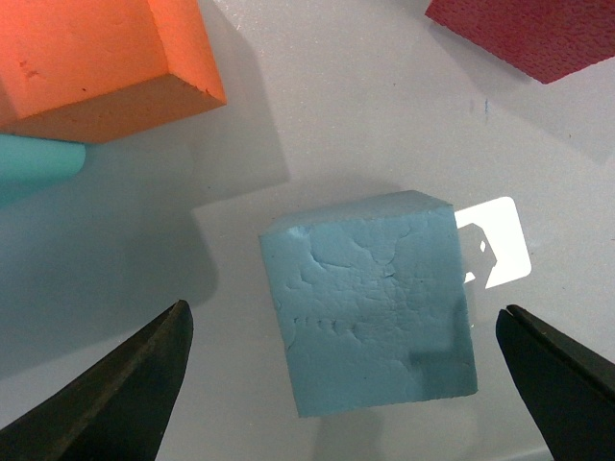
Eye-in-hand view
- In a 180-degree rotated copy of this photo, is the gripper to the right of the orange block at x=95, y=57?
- no
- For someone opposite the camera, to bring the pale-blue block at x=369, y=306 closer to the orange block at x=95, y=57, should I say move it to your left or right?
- right
